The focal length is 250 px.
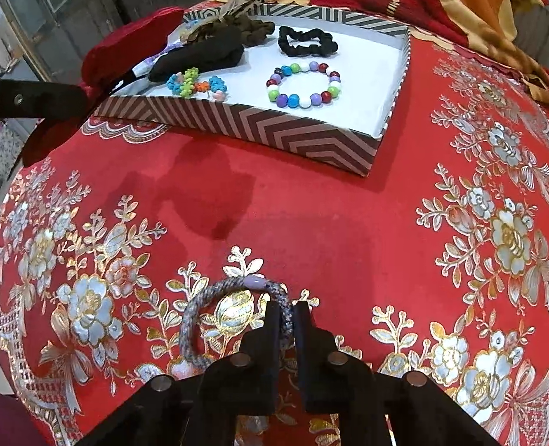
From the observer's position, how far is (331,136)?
13.4 centimetres

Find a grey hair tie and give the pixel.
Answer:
[204, 303]

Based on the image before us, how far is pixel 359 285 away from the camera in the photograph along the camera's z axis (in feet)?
0.422

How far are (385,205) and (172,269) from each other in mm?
136

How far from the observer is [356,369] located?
0.222ft

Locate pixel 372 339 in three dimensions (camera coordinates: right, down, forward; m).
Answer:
(0.051, 0.060, 0.116)

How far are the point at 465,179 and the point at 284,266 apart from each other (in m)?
0.150

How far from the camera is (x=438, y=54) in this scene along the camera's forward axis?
0.783 feet

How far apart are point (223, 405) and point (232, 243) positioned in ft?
0.326

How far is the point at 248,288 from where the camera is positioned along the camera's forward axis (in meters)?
0.132

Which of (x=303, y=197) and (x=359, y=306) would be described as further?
(x=303, y=197)

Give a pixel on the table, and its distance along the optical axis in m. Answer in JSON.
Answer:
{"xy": [361, 233], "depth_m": 0.141}

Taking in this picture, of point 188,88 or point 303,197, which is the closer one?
point 303,197

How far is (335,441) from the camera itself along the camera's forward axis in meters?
0.093

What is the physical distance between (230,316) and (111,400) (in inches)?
4.18

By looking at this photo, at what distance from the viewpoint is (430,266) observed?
128 millimetres

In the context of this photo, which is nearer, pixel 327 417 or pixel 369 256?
pixel 327 417

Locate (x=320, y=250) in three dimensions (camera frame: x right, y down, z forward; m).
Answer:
(0.025, 0.015, 0.139)

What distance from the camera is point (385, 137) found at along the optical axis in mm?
172
